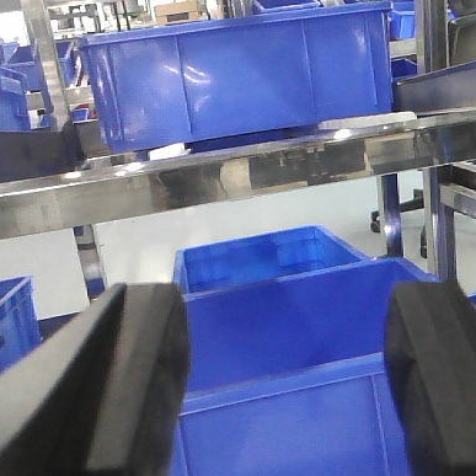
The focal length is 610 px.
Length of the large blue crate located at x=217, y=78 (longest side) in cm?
43.6 centimetres
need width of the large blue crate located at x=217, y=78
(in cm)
16.6 centimetres
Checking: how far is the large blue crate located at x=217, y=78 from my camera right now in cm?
89.5 centimetres
